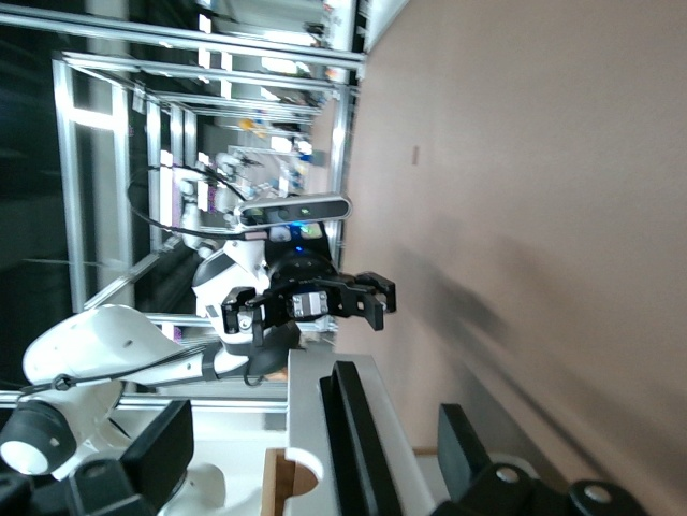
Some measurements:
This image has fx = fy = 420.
The front-to-back separation from the spot at 570,191 back to the spot at 486,211 is 0.122 meters.
The distance between the lens and the spot at 555,272 is 0.306 meters.
The z-distance from the camera to the spot at 435,289 is 0.541 meters.
